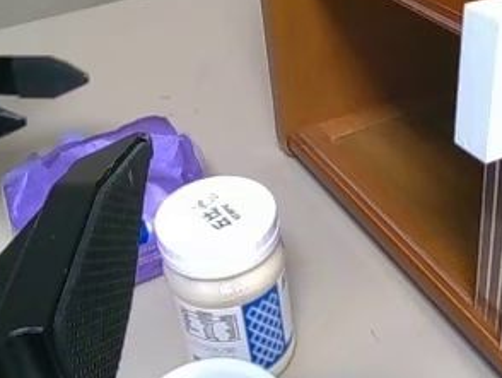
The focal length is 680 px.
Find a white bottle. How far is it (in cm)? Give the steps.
Pixel: (219, 233)
Edges: (171, 287), (284, 268)
Span in pixels = sqrt((284 - 171)^2 + (287 - 268)^2) = 115 px
Physical span ≈ 4.6 cm
Distance from the camera = focal length * physical span / span in pixels = 680 * 4.6 / 115 = 27.2 cm
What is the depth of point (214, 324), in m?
0.270
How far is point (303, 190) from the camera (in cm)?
40.9
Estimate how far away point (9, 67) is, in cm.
42.0
